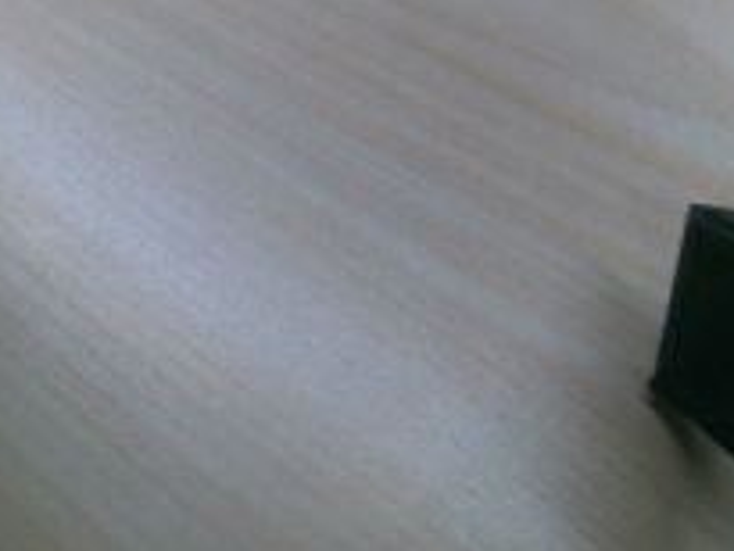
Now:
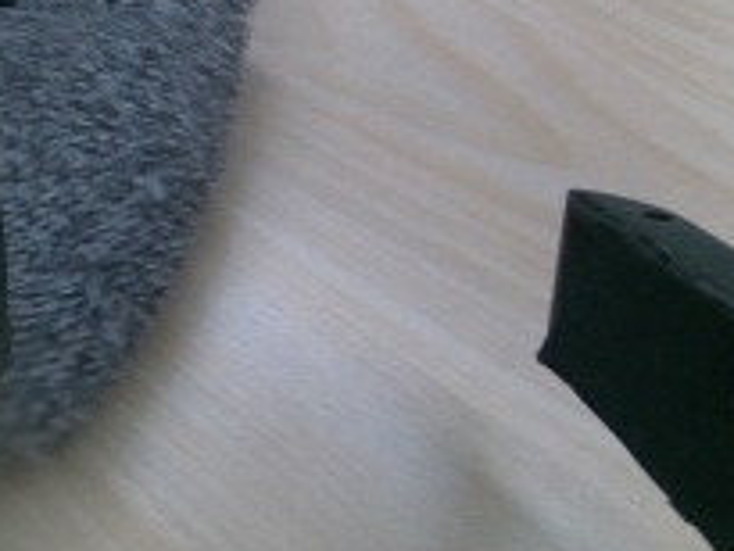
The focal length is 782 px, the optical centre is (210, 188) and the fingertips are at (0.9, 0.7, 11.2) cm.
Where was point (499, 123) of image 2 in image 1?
[657, 63]
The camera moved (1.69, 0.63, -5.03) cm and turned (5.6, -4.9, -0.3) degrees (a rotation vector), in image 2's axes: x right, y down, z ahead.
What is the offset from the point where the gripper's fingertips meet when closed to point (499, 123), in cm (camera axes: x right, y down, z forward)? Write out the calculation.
In image 1: (657, 63)
Lens distortion: small
Corrected for the turn = (657, 63) rotated by (-5.6, 4.9, 0.3) degrees = (745, 138)
Parallax in x = 745 − 499 = 246 px
Pixels from centre = 745 − 210 = 535 px
Depth = (focal length × move right − pixels from centre × move ahead) / parallax = (782 × 1.69 − 535 × (-5.03)) / 246 = (1321.58 − (-2691.05)) / 246 = 4012.63 / 246 = 16.3 cm
Right of the camera = (x − centre x) × depth / focal length = (499 − 210) × 16.3 / 782 = 6.0 cm
Down from the camera = (y − centre y) × depth / focal length = (123 − 188) × 16.3 / 782 = -1.4 cm
Offset = (right, down, depth) − fingertips = (6.0, -1.4, 16.3) − (0.9, 0.7, 11.2) = (5.1, -2.1, 5.1) cm
If I closed now, would that point be between the fingertips? no
